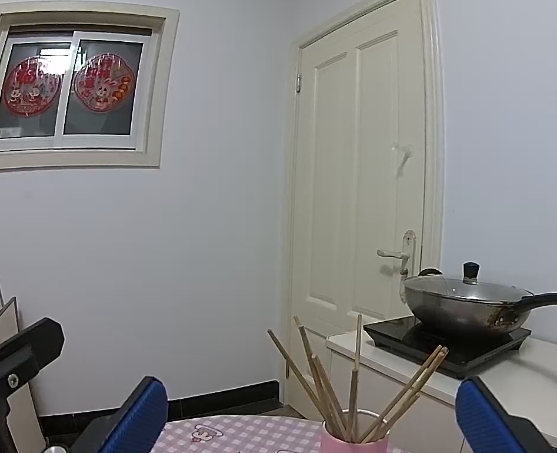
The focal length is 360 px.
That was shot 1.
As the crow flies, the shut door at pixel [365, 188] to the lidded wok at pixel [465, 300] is 0.85 meters.
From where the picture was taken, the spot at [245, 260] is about 1.87 meters away.
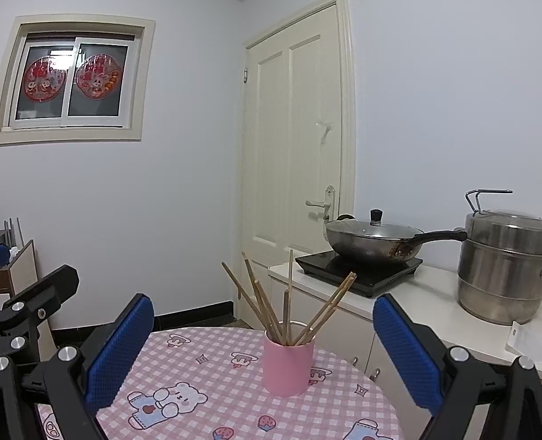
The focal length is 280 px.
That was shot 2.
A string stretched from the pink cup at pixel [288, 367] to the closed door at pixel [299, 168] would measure 1.17 meters.
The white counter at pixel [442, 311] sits 0.54 meters from the camera.
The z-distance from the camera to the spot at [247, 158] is 1.80 meters.
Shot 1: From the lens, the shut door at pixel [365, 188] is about 1.43 meters away.
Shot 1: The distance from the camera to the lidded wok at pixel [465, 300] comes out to 0.63 meters.
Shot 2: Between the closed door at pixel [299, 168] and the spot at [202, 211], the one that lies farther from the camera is the spot at [202, 211].
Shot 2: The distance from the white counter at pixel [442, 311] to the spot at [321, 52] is 1.28 meters.
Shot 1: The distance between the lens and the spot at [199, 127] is 1.74 meters.
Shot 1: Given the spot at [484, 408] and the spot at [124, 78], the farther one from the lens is the spot at [124, 78].
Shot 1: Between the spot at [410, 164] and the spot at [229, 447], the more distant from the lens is the spot at [410, 164].
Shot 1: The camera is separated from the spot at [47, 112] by 1.46 meters.
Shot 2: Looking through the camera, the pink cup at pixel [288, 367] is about 0.38 meters away.
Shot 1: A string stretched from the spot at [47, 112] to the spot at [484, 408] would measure 1.93 meters.
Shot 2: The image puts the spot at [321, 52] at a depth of 1.22 meters.
